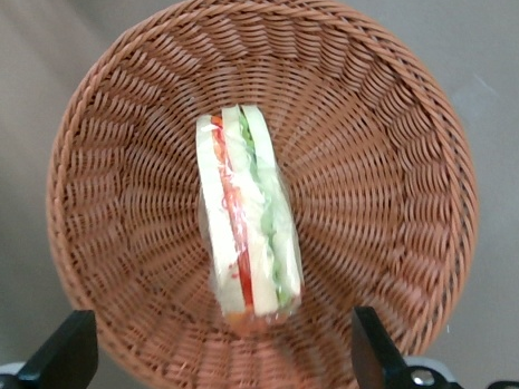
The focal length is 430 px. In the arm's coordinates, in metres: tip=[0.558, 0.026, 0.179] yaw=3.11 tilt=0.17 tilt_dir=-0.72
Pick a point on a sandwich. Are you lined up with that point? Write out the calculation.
Sandwich: pixel (247, 217)
Going straight down, the gripper lands at: (248, 243)
Gap right in the picture ≈ -0.001 m
Gap up in the picture ≈ 0.012 m
Picture right, in the arm's axes = (cos(yaw), sin(yaw)) = (cos(3.11), sin(3.11)) = (-1.000, 0.032)
Picture up, in the arm's axes = (-sin(yaw), cos(yaw)) = (-0.032, -1.000)
Move = gap right × picture right + gap up × picture up = -0.001 × (-1.000, 0.032) + 0.012 × (-0.032, -1.000) = (0.001, -0.012) m
New position = tip + move = (0.558, 0.026) + (0.001, -0.012) = (0.559, 0.014) m
Distance to move = √(0.001² + (-0.012)²) = 0.012 m
Lined up (within 0.02 m)? 0.012 < 0.02, so yes
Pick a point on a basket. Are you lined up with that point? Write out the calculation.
Basket: pixel (384, 105)
Going straight down, the gripper lands at: (248, 243)
Gap right in the picture ≈ 0.087 m
Gap up in the picture ≈ 0.078 m
Picture right, in the arm's axes = (cos(yaw), sin(yaw)) = (cos(3.11), sin(3.11)) = (-1.000, 0.032)
Picture up, in the arm's axes = (-sin(yaw), cos(yaw)) = (-0.032, -1.000)
Move = gap right × picture right + gap up × picture up = 0.087 × (-1.000, 0.032) + 0.078 × (-0.032, -1.000) = (-0.089, -0.075) m
New position = tip + move = (0.558, 0.026) + (-0.089, -0.075) = (0.469, -0.049) m
Distance to move = √((-0.089)² + (-0.075)²) = 0.116 m
Lined up (within 0.02 m)? 0.116 ≥ 0.02, so no
